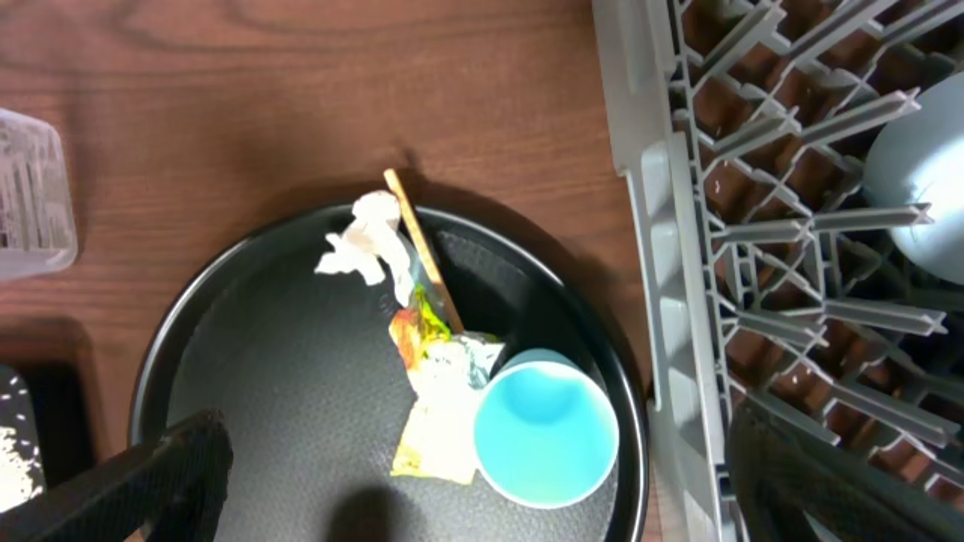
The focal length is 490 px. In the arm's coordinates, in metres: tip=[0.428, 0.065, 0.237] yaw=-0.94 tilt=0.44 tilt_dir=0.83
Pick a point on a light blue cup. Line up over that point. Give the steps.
Light blue cup: at (547, 428)
Spot straight below the gripper: (512, 321)
Error right in the image ≈ 0.023 m
Error up in the image ≈ -0.068 m
Image right, in the arm's axes = (cos(yaw), sin(yaw)) = (cos(-0.94), sin(-0.94)) = (0.590, -0.808)
Image up, in the arm's axes = (-sin(yaw), cos(yaw)) = (0.808, 0.590)
Move = error right × image right + error up × image up = 0.023 × (0.590, -0.808) + (-0.068) × (0.808, 0.590) = (-0.041, -0.059) m
New position = tip + move = (0.428, 0.065) + (-0.041, -0.059) = (0.387, 0.006) m
Length of the move = √((-0.041)² + (-0.059)²) = 0.072 m
Already lined up (within 0.02 m)? 0.072 ≥ 0.02, so no
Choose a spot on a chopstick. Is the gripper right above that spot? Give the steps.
Chopstick: at (393, 181)
Spot straight below the gripper: (512, 321)
Error right in the image ≈ -0.075 m
Error up in the image ≈ 0.091 m
Image right, in the arm's axes = (cos(yaw), sin(yaw)) = (cos(-0.94), sin(-0.94)) = (0.590, -0.808)
Image up, in the arm's axes = (-sin(yaw), cos(yaw)) = (0.808, 0.590)
Move = error right × image right + error up × image up = -0.075 × (0.590, -0.808) + 0.091 × (0.808, 0.590) = (0.029, 0.114) m
New position = tip + move = (0.428, 0.065) + (0.029, 0.114) = (0.457, 0.179) m
Length of the move = √(0.029² + 0.114²) = 0.118 m
Lined up (within 0.02 m)? 0.118 ≥ 0.02, so no
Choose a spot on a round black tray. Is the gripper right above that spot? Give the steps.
Round black tray: at (273, 351)
Spot straight below the gripper: (512, 321)
Error right in the image ≈ -0.173 m
Error up in the image ≈ -0.025 m
Image right, in the arm's axes = (cos(yaw), sin(yaw)) = (cos(-0.94), sin(-0.94)) = (0.590, -0.808)
Image up, in the arm's axes = (-sin(yaw), cos(yaw)) = (0.808, 0.590)
Move = error right × image right + error up × image up = -0.173 × (0.590, -0.808) + (-0.025) × (0.808, 0.590) = (-0.122, 0.125) m
New position = tip + move = (0.428, 0.065) + (-0.122, 0.125) = (0.306, 0.190) m
Length of the move = √((-0.122)² + 0.125²) = 0.175 m
Lined up (within 0.02 m)? 0.175 ≥ 0.02, so no
